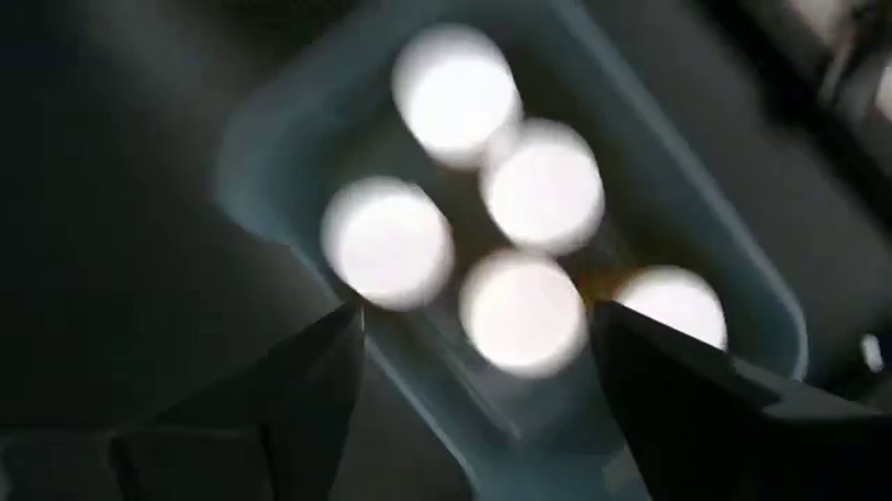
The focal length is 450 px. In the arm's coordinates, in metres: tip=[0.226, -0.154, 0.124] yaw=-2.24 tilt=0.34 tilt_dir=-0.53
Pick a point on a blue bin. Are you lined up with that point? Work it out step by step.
Blue bin: pixel (317, 137)
Going straight down, the gripper lands at: (479, 290)
Offset right in the image ≈ -0.076 m
Offset up in the image ≈ 0.067 m
Image right, in the arm's axes = (cos(yaw), sin(yaw)) = (cos(-2.24), sin(-2.24)) = (-0.620, -0.784)
Image up, in the arm's axes = (-sin(yaw), cos(yaw)) = (0.784, -0.620)
Move = offset right × image right + offset up × image up = -0.076 × (-0.620, -0.784) + 0.067 × (0.784, -0.620) = (0.100, 0.018) m
Target = tip + move = (0.226, -0.154) + (0.100, 0.018) = (0.326, -0.136) m
Length of the move = √(0.100² + 0.018²) = 0.102 m
Lined up (within 0.02 m)? 0.102 ≥ 0.02, so no
